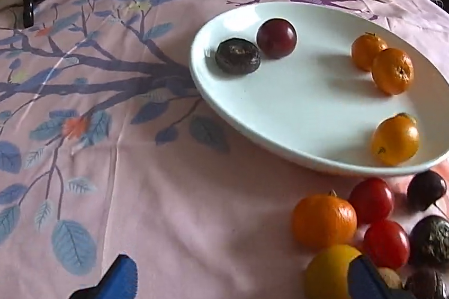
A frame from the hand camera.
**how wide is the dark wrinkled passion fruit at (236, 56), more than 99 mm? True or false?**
False.

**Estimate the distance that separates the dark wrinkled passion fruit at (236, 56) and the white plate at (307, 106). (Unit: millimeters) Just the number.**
75

